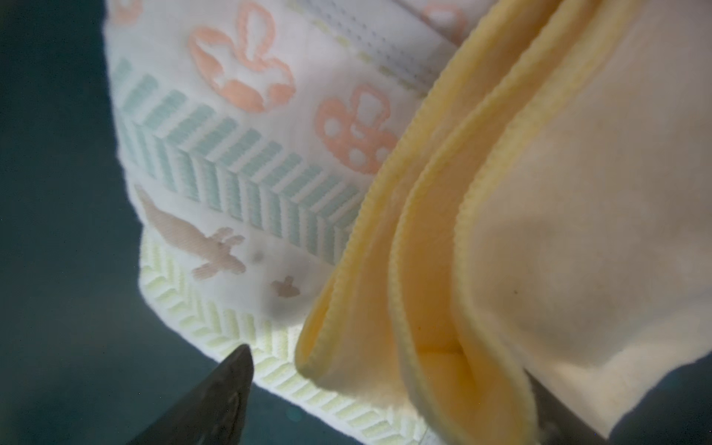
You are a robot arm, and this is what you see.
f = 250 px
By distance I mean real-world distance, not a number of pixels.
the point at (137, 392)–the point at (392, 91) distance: 9.7 inches
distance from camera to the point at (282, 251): 4.2 inches
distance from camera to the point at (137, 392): 7.0 inches
